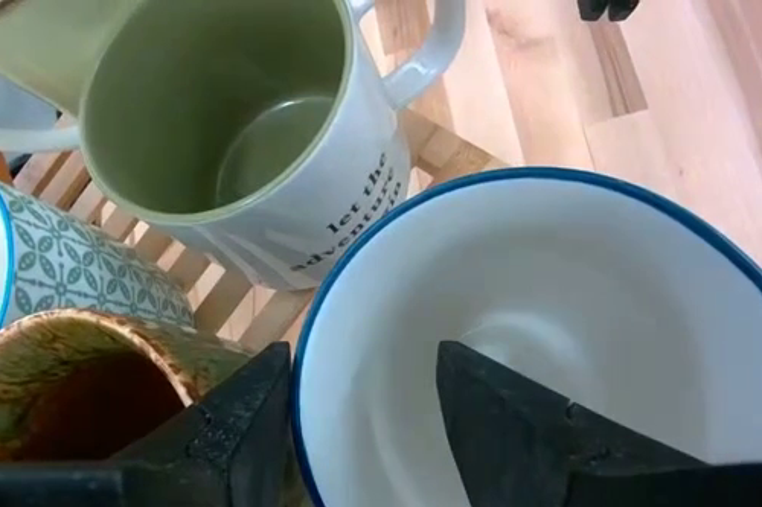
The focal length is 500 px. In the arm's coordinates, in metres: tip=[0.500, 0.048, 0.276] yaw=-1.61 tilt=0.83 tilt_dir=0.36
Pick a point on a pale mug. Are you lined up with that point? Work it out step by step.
Pale mug: at (244, 142)
Going straight down, the gripper lands at: (372, 370)
Error right in the picture ≈ -0.069 m
Error up in the picture ≈ 0.118 m
Picture right, in the arm's axes = (cos(yaw), sin(yaw)) = (cos(-1.61), sin(-1.61)) = (-0.039, -0.999)
Picture up, in the arm's axes = (-sin(yaw), cos(yaw)) = (0.999, -0.039)
Move = error right × picture right + error up × picture up = -0.069 × (-0.039, -0.999) + 0.118 × (0.999, -0.039) = (0.121, 0.064) m
New position = tip + move = (0.500, 0.048) + (0.121, 0.064) = (0.621, 0.112) m
Length of the move = √(0.121² + 0.064²) = 0.137 m
Lined up (within 0.02 m)? 0.137 ≥ 0.02, so no
